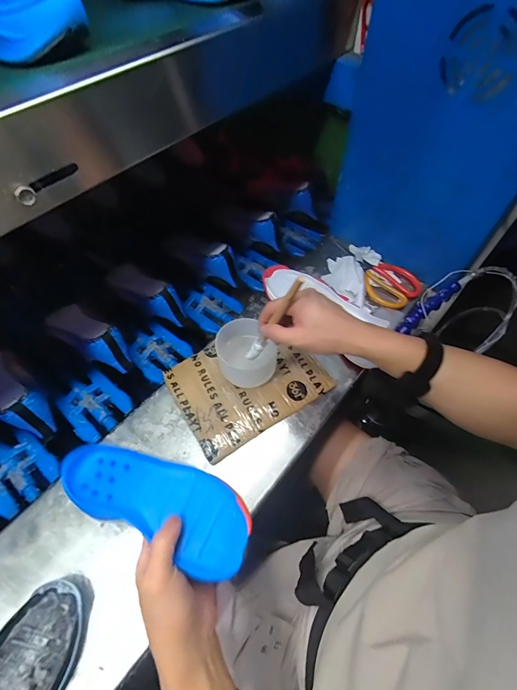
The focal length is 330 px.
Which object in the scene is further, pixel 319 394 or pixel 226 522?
pixel 319 394

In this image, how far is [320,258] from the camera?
0.734m

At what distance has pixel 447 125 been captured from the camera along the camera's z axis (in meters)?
0.563

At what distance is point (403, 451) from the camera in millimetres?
651

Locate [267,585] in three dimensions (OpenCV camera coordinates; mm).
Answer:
(15, 378, 521)

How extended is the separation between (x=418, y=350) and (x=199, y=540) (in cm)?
31.2

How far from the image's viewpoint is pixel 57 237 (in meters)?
0.820

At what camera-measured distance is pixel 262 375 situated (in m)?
0.496

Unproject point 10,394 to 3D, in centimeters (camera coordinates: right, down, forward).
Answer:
(-37.2, 7.4, 49.7)

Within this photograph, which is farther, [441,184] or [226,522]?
[441,184]

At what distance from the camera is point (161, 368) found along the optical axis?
61.0 centimetres

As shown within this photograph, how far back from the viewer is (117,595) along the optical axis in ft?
1.333

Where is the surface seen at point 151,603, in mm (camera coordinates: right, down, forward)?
(-96, 231, 295)

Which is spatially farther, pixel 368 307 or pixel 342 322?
pixel 368 307

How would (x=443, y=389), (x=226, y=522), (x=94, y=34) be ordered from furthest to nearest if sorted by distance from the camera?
(x=94, y=34), (x=443, y=389), (x=226, y=522)

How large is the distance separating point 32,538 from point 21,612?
0.079 meters

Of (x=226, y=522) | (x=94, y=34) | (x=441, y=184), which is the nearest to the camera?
(x=226, y=522)

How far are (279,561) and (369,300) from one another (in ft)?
1.646

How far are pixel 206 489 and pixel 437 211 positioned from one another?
0.938 m

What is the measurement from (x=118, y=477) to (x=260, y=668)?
0.331m

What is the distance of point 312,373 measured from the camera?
549 mm

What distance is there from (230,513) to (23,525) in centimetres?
31.2

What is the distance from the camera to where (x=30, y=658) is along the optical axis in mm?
360
